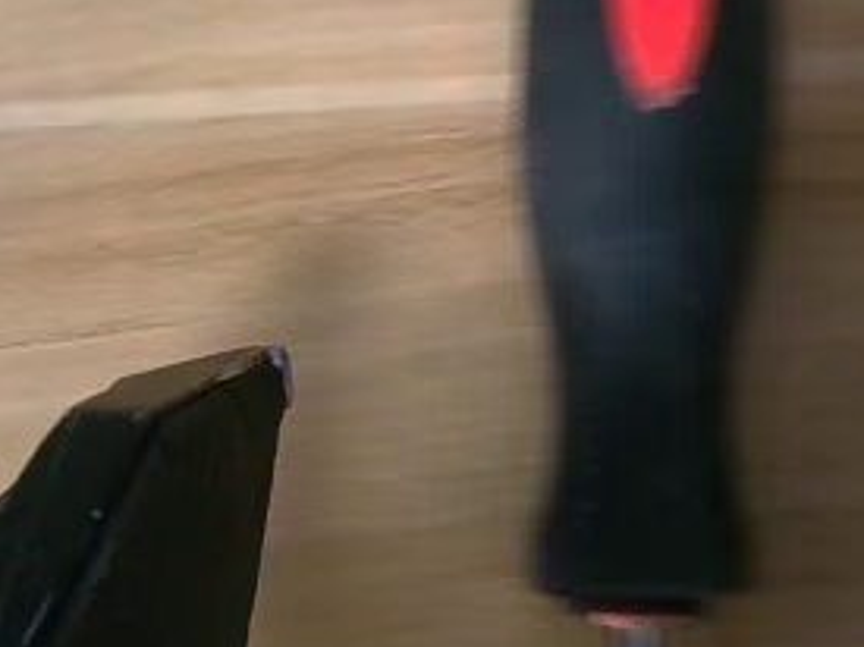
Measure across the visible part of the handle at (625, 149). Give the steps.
Real span ~ 2.1 cm
Endpoints: (527, 146), (762, 154)
Span in the image = sqrt((762 - 527)**2 + (154 - 146)**2) = 235 px
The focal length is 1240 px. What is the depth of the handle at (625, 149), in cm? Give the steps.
Distance = focal length * real span / span in the image = 1240 * 2.1 / 235 = 11.1 cm
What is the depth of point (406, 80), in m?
0.135
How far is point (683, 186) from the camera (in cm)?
10.9
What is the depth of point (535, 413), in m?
0.122
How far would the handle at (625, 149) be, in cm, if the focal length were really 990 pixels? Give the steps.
Distance = focal length * real span / span in the image = 990 * 2.1 / 235 = 8.8 cm
